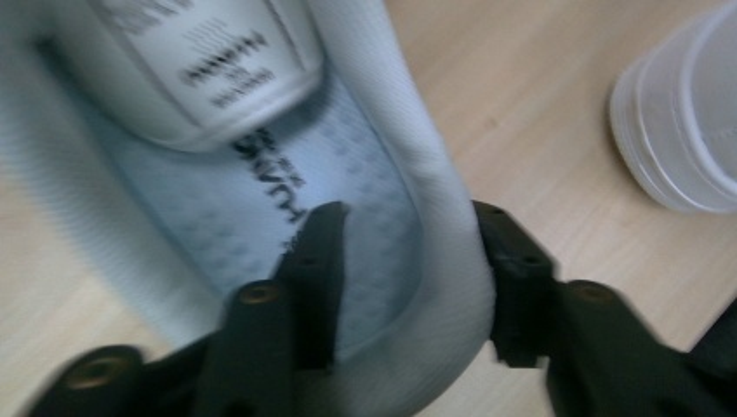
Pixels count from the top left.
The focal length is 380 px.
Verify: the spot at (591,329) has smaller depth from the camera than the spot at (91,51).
yes

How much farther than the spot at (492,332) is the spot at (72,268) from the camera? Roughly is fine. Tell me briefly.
The gap is 68mm.

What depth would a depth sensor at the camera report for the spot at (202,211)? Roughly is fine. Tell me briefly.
That's 130mm.

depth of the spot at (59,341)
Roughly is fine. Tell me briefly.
148mm.

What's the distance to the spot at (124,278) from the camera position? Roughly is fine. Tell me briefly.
About 101mm from the camera.

